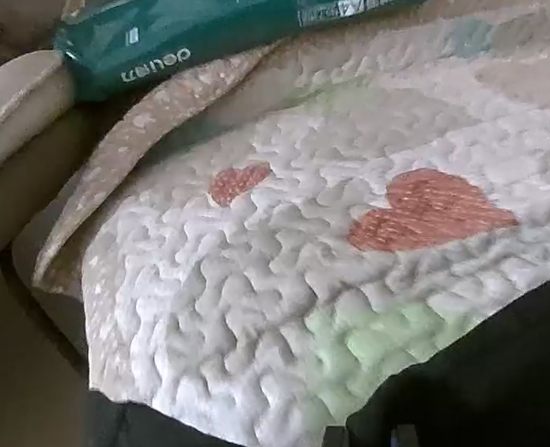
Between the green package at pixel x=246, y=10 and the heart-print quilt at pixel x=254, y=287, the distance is 24.5 cm.
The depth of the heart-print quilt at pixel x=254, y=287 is 25.6 cm.
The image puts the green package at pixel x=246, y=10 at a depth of 37.9 cm.
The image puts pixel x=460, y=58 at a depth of 42.1 cm.
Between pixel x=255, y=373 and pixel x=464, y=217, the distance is 14.6 cm.
